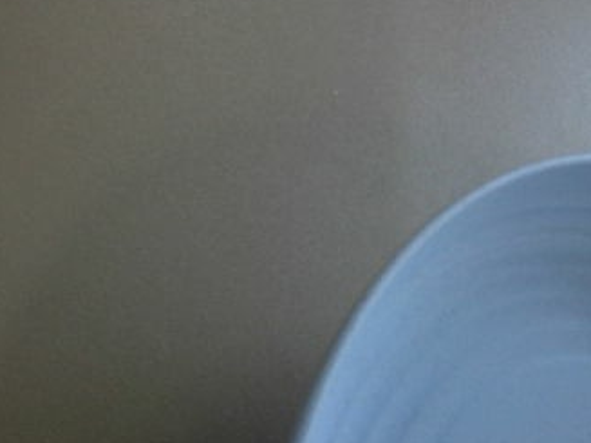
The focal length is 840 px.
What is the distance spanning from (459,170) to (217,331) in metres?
0.10

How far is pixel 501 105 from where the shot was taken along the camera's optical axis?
0.986ft

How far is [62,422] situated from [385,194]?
0.12 meters

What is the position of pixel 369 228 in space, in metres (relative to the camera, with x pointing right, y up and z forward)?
(0.022, -0.002, 0.260)

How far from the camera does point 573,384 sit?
0.737ft

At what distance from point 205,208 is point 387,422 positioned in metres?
0.08

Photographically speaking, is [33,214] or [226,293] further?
[226,293]

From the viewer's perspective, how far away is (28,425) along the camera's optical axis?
0.19 m

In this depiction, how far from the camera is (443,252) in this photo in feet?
0.65

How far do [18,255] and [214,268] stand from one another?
0.05m

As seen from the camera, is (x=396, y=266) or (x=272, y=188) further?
(x=272, y=188)

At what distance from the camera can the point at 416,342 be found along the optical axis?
19.7 centimetres

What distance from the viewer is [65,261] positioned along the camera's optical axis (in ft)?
0.69

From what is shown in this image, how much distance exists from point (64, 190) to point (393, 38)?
12.7 cm

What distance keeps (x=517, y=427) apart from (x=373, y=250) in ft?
0.22

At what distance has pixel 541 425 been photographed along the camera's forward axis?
218mm

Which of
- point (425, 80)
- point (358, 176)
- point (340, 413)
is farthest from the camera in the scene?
point (425, 80)

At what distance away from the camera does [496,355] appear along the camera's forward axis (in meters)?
0.21

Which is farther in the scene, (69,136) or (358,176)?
(358,176)

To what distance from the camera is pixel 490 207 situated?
0.657 ft

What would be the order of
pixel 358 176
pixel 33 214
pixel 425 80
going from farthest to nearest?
1. pixel 425 80
2. pixel 358 176
3. pixel 33 214

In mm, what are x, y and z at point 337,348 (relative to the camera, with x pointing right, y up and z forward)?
(9, -26, 178)

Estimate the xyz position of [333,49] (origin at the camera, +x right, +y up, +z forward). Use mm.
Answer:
(12, 54, 270)
